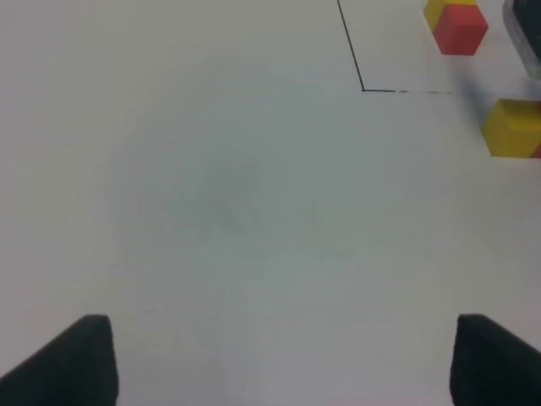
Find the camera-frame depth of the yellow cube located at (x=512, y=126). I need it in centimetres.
That's 47.8 centimeters.
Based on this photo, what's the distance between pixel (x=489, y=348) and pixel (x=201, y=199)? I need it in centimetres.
Around 34.3 centimeters, point to point.
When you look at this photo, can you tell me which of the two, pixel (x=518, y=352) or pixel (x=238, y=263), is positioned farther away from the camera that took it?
Looks like pixel (x=238, y=263).
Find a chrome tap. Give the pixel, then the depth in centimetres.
There isn't a chrome tap in this view.
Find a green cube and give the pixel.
I can't spot any green cube.
